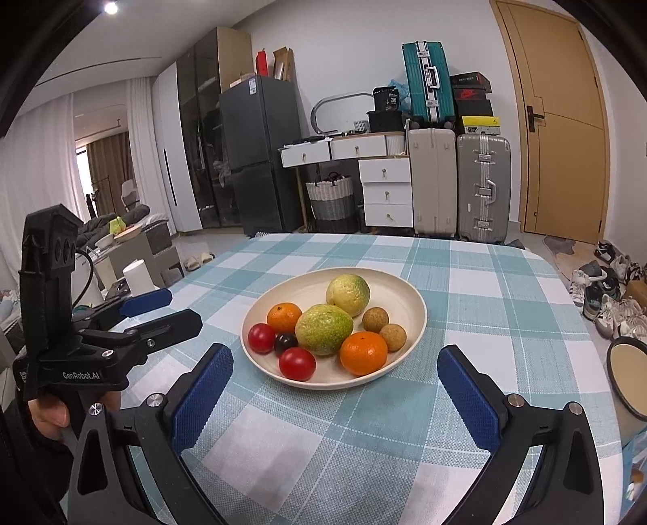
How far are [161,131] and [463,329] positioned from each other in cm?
401.5

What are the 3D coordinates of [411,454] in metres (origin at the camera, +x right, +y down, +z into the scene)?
(0.058, 0.134, 0.148)

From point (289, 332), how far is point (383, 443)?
157 millimetres

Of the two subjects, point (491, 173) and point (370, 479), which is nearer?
point (370, 479)

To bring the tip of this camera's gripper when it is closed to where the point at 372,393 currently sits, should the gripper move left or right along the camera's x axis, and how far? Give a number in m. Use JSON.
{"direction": "right", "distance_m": 0.033}

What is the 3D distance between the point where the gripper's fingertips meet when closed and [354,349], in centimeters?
8.9

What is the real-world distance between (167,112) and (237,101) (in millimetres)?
1656

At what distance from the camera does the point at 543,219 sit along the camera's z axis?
5.156 ft

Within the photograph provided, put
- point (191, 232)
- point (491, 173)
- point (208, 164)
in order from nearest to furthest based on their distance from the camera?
point (491, 173) < point (208, 164) < point (191, 232)

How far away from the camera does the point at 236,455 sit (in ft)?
0.52

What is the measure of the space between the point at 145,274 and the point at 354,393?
71.2 centimetres

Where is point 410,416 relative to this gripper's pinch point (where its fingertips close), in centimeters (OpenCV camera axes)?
(6.2, 7.9, 5.0)

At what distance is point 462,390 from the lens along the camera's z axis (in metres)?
0.08

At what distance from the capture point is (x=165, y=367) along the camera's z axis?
25.4 centimetres

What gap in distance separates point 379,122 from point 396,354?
5.919 feet

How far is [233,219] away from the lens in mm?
2642

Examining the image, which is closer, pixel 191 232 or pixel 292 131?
pixel 292 131

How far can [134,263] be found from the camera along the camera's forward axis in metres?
0.58

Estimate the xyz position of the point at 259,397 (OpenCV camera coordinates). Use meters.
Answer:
(-0.076, 0.117, 0.218)

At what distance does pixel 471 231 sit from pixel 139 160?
4.08m

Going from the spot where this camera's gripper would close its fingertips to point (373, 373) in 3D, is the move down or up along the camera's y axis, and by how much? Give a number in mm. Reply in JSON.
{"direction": "down", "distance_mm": 47}

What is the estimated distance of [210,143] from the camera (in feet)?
7.39

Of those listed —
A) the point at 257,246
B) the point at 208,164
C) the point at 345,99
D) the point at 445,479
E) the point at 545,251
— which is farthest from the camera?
the point at 208,164

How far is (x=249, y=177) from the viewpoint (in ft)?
6.65

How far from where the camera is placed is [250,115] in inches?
67.19

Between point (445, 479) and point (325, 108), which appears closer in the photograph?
point (445, 479)

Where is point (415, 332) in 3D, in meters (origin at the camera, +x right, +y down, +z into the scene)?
(0.084, 0.055, 0.247)
